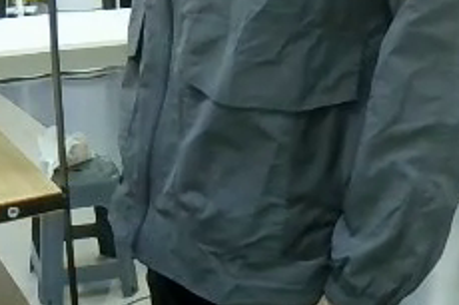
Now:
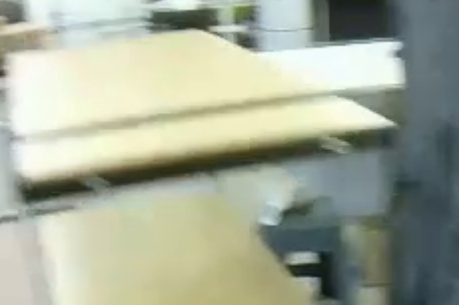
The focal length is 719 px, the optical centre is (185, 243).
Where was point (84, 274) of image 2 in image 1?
out of view
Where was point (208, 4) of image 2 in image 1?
out of view
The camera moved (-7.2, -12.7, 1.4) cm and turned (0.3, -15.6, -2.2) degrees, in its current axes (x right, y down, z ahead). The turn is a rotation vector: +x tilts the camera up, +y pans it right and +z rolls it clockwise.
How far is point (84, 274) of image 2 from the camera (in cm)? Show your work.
Match in image 1: out of view, so can't triangulate
Estimated depth ≈ 65.1 cm
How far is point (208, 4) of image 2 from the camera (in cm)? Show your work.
Match in image 1: out of view, so can't triangulate
Estimated depth ≈ 575.5 cm
